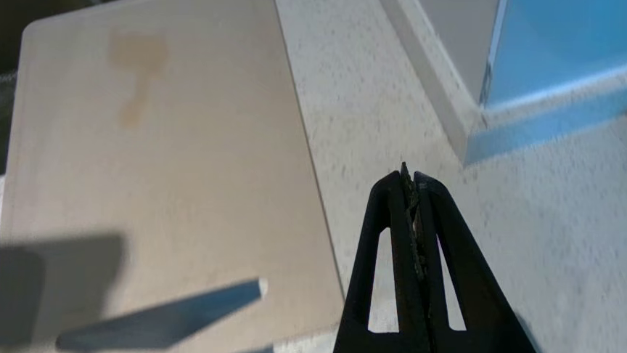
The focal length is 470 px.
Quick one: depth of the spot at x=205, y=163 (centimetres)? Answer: 39.7 centimetres
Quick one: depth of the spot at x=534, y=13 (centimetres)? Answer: 25.2 centimetres
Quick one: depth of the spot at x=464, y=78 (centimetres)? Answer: 32.9 centimetres
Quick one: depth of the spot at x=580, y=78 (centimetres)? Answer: 31.1 centimetres
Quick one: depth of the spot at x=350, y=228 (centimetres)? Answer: 34.4 centimetres
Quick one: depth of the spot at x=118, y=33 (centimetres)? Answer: 49.0 centimetres
